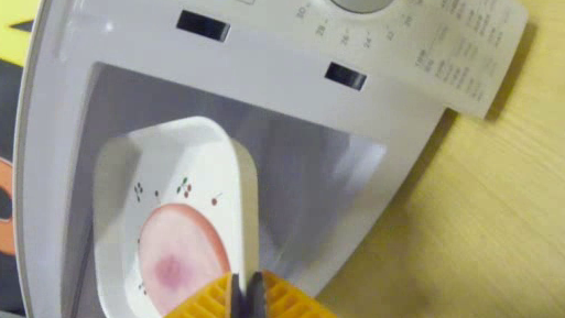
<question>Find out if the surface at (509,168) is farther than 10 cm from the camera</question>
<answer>yes</answer>
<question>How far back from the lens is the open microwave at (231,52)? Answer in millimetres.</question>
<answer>133 mm</answer>
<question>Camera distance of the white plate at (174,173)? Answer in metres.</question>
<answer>0.173 m</answer>
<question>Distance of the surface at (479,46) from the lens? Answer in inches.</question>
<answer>5.8 in</answer>
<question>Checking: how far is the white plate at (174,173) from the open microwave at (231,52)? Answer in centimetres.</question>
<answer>7.8 cm</answer>
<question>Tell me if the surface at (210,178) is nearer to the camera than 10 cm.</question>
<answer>no</answer>
